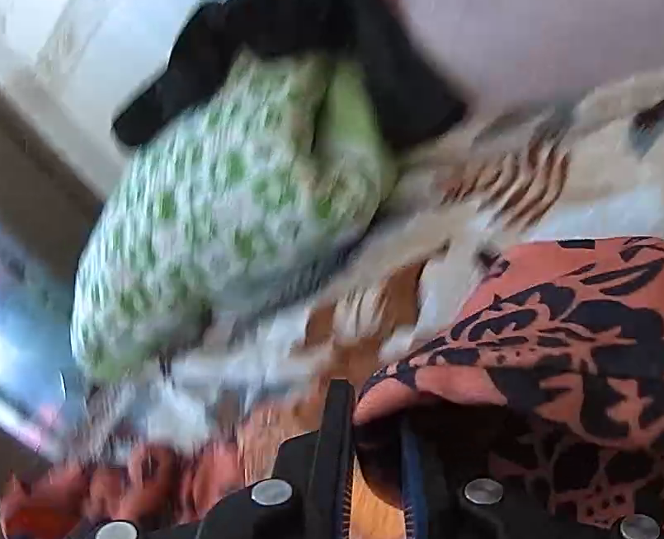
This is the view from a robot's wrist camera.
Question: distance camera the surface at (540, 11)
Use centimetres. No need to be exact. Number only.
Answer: 38

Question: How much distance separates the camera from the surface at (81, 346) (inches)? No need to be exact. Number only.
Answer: 24

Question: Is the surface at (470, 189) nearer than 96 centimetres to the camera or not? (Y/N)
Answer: Y.

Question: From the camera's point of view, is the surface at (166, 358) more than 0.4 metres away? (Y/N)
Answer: Y.

